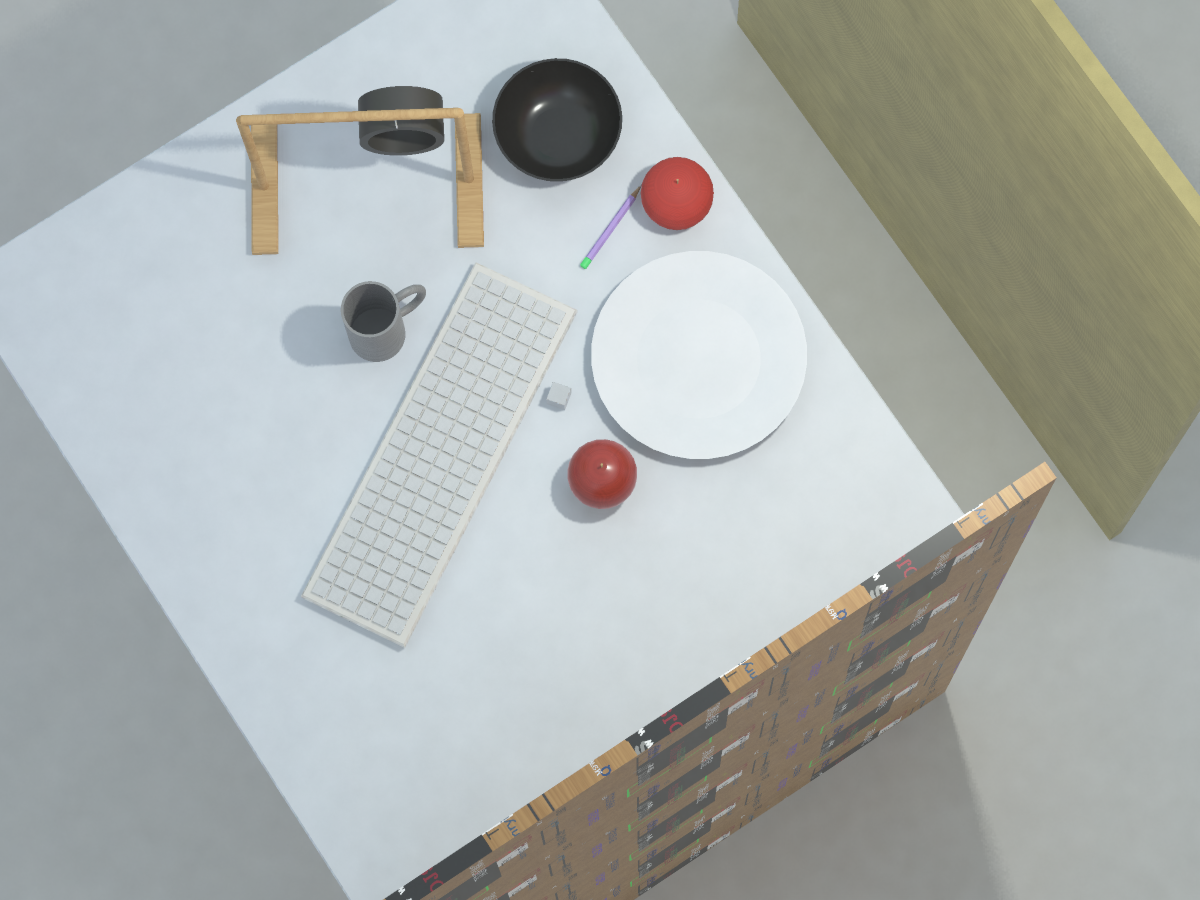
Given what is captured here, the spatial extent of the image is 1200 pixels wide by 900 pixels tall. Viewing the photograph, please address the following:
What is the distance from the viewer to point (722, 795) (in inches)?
157.82

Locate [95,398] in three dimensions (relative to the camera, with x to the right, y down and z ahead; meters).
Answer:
(-0.575, -0.059, 3.779)

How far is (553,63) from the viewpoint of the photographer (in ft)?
12.536

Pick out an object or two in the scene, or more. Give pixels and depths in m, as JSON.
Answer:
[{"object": "bowl", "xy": [557, 119], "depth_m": 3.848}]

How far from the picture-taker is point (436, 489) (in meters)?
3.731

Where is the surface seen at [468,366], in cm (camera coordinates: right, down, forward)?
(-14.9, -9.5, 376.5)

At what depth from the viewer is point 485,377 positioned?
12.340 feet

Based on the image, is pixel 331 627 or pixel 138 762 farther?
pixel 138 762

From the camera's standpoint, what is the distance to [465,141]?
368.4 centimetres

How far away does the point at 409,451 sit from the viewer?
3742 mm

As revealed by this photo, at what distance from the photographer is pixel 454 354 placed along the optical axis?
3.768m

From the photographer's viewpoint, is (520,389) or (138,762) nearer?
(520,389)

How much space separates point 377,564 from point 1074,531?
1.259 m

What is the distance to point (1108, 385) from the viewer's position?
4143 mm

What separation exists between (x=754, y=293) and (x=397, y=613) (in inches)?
21.53

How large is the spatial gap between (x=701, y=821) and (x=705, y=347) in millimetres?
672

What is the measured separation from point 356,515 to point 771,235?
3.811 ft

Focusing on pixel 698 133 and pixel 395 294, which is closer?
pixel 395 294
